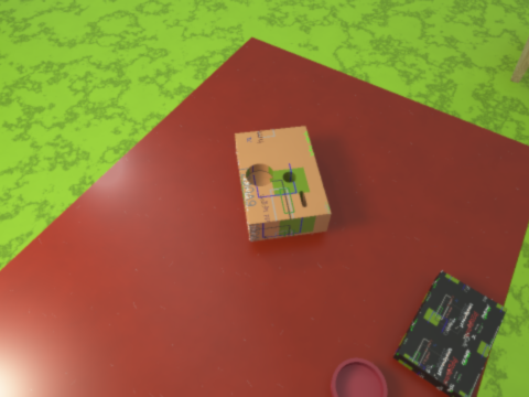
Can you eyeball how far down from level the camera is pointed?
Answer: 56°.
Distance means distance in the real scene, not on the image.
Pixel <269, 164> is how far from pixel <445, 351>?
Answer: 33.5 centimetres.
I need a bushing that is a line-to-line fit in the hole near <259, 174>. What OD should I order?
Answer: 4.2 centimetres.
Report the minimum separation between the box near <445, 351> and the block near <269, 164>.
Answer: 15.9 centimetres.
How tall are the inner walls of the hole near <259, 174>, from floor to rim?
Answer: 1.8 centimetres.
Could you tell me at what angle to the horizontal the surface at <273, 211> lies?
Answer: 0°.
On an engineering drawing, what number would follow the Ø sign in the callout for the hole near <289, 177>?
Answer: 2.0 centimetres.
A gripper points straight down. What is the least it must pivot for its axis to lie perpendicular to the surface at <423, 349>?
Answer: 0°.
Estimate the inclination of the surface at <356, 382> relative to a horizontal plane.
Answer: 0°.
